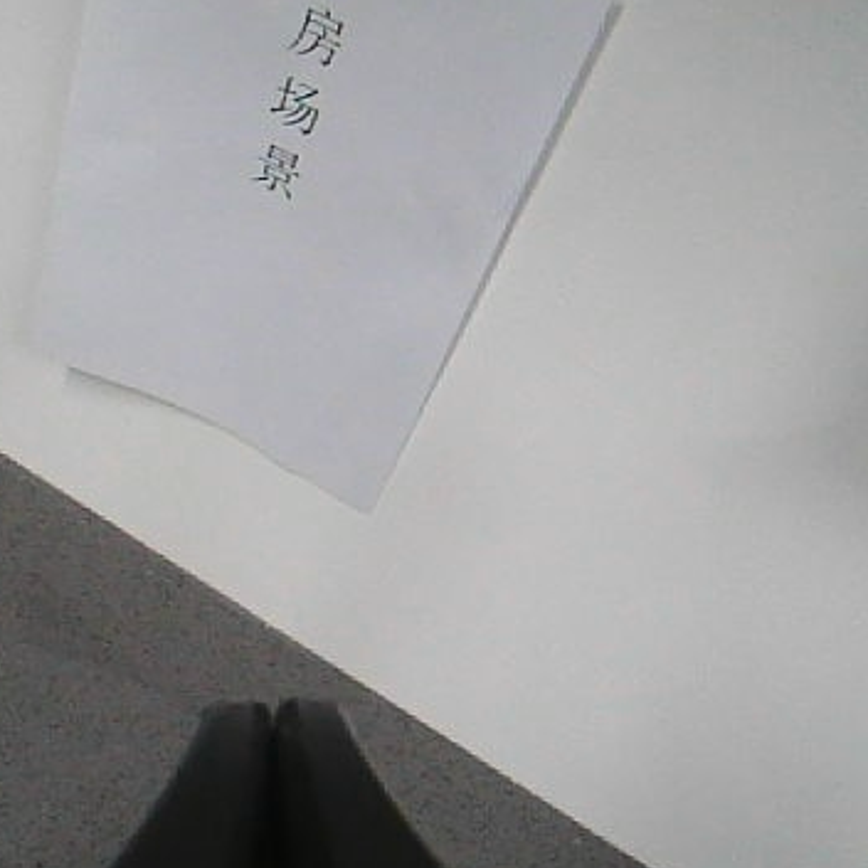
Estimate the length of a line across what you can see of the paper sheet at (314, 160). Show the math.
Physical size ≈ 21.2 cm
Endpoints: (81, 49), (497, 248)
Apparent size = √((497 - 81)² + (248 - 49)²) = 461 px
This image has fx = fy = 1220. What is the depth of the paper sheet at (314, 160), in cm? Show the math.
Depth = focal length · physical size / apparent size = 1220 · 21.2 / 461 = 56.1 cm
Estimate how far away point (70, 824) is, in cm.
59.7
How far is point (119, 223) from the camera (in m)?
0.609
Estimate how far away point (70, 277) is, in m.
0.637
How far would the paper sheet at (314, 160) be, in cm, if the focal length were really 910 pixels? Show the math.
Depth = focal length · physical size / apparent size = 910 · 21.2 / 461 = 41.8 cm
